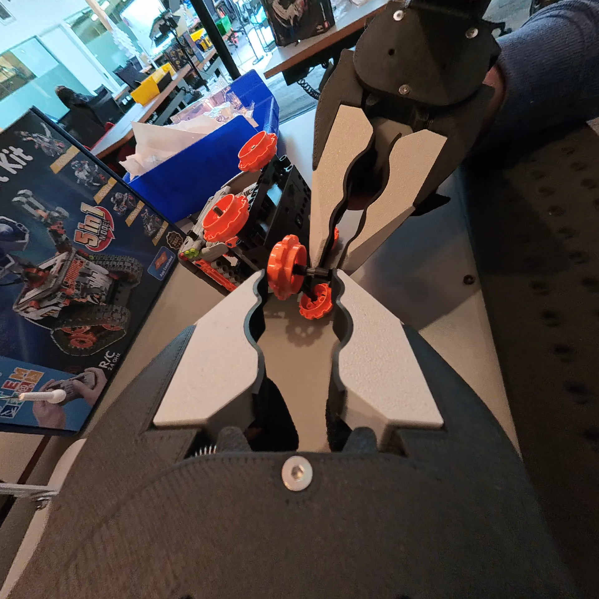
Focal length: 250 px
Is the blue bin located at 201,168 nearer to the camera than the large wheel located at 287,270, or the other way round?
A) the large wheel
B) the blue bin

A)

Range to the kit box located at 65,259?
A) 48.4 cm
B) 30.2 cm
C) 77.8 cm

B)

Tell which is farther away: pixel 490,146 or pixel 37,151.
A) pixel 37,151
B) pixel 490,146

A)

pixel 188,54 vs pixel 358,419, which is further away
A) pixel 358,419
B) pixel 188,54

B)

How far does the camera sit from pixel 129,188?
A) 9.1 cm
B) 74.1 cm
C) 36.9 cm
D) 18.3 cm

C)

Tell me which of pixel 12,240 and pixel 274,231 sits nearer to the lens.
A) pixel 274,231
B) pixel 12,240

A)

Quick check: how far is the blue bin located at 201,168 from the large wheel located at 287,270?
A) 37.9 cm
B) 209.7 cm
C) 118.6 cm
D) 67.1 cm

A)

